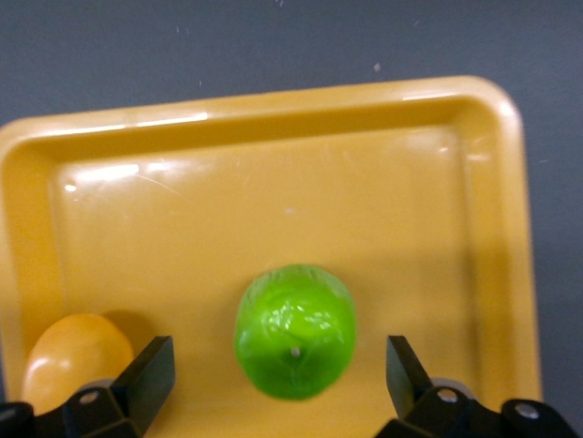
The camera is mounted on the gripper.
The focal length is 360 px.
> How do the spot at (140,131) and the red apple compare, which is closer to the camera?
I can't see the red apple here.
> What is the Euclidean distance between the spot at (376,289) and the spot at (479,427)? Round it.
~0.15 m
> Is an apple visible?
Yes
